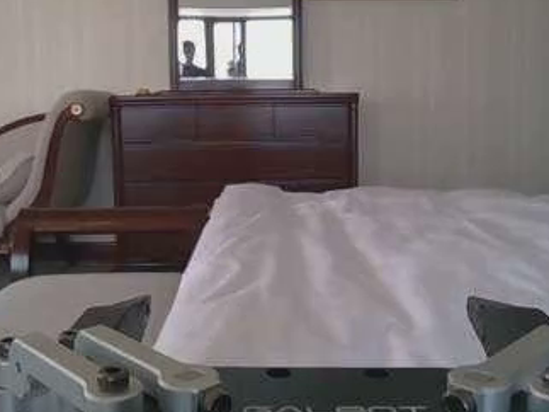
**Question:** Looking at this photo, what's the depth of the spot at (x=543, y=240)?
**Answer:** Estimated at 109.9 centimetres.

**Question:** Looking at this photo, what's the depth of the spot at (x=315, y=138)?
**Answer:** Estimated at 311.2 centimetres.

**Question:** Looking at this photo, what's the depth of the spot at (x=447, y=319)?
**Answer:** Estimated at 69.2 centimetres.

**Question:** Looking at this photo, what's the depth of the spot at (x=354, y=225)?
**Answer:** Estimated at 121.4 centimetres.

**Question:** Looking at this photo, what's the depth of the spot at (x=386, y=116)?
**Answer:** Estimated at 359.0 centimetres.

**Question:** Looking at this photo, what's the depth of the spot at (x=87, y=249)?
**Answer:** Estimated at 356.4 centimetres.

